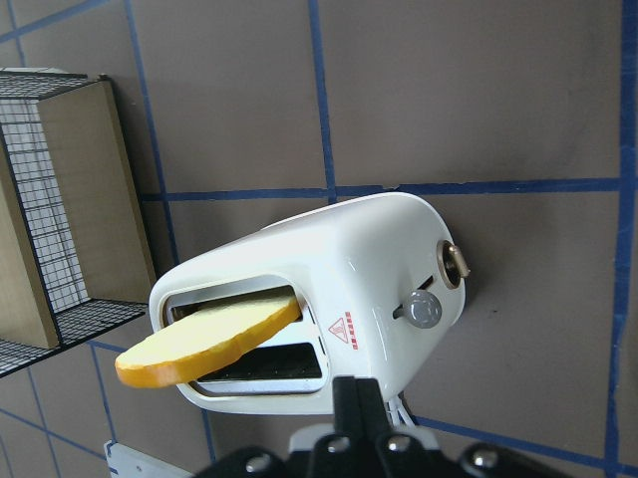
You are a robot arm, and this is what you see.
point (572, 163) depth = 35 cm
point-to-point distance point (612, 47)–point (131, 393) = 76 cm
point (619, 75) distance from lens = 32 cm
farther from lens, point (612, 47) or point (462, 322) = Point (462, 322)
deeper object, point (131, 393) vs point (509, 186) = Point (131, 393)
